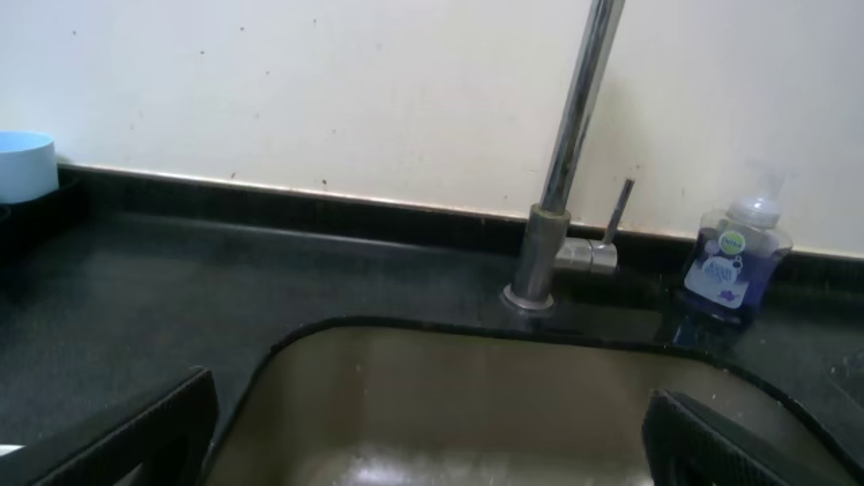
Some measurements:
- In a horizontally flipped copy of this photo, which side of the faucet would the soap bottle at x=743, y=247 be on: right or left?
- left
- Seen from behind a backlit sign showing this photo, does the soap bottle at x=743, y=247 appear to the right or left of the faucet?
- left
